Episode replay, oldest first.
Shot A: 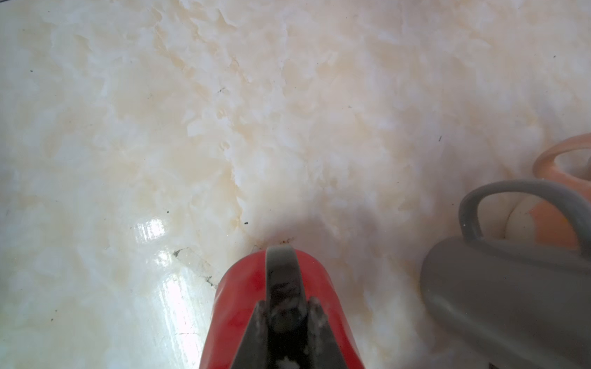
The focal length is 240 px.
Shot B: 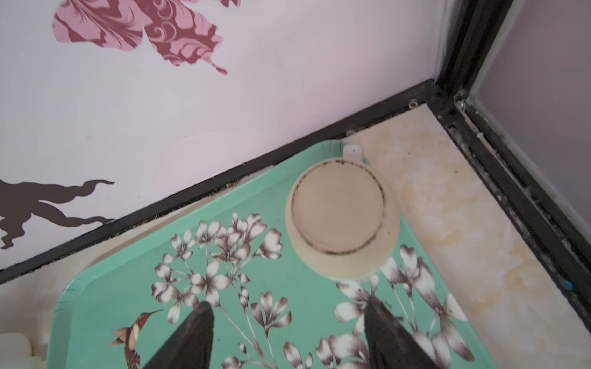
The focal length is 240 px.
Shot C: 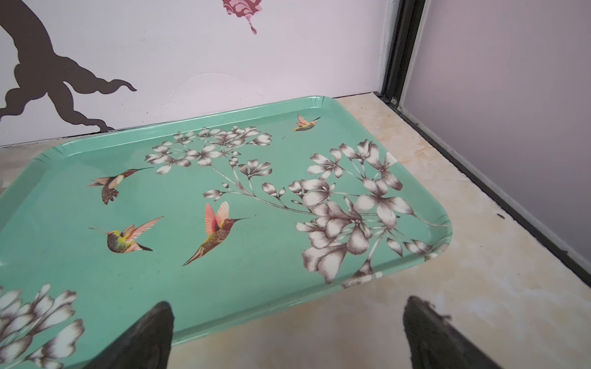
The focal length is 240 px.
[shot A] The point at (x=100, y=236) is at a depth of 0.188m.
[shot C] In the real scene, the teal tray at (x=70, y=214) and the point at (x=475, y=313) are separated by 0.392m, point to point.
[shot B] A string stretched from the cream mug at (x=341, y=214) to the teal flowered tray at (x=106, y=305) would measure 0.339m.
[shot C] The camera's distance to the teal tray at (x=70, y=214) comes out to 0.252m.
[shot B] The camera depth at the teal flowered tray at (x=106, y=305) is 0.304m.
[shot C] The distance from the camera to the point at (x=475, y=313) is 0.179m.
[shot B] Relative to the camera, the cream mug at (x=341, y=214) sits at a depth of 0.165m.
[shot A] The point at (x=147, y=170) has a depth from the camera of 0.197m.
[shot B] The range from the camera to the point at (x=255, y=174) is 0.344m.
